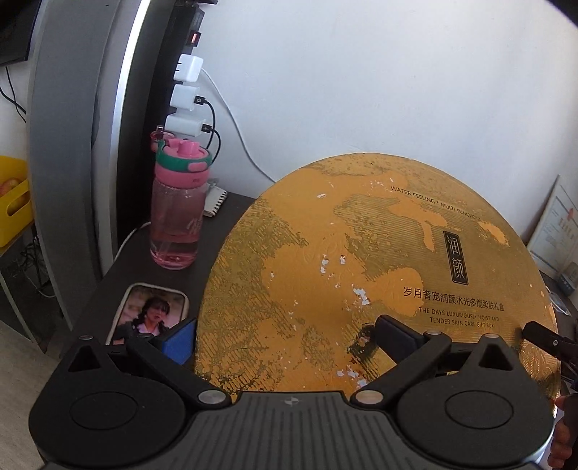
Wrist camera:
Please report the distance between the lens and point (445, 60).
40.2cm
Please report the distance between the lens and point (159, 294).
29.7cm
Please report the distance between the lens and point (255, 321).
13.1cm
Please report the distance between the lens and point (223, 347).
12.2cm
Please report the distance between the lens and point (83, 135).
28.6cm
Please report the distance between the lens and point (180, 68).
32.7cm
